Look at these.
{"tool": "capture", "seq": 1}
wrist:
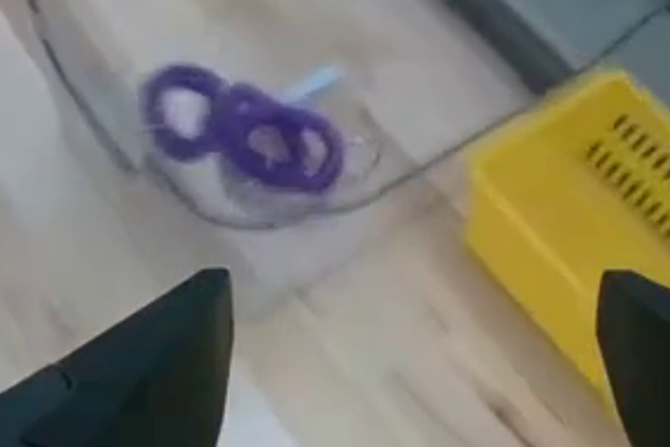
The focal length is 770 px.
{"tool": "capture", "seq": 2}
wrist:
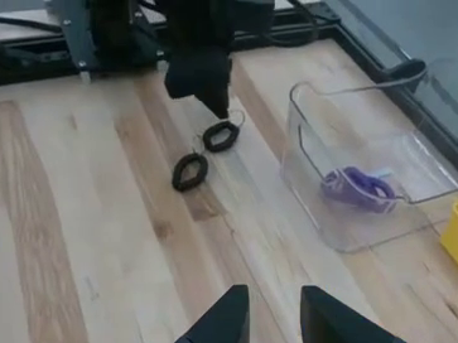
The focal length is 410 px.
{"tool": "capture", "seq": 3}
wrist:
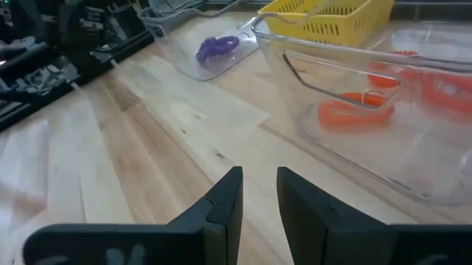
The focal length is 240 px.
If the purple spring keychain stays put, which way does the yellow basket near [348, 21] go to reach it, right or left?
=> left
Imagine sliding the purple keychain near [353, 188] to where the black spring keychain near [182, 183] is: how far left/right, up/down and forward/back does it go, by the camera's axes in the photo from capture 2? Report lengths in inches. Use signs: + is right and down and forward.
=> -8, 0, 0
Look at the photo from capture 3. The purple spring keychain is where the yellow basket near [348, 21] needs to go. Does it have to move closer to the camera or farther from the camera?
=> farther
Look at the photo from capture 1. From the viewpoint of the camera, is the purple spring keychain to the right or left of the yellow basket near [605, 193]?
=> left
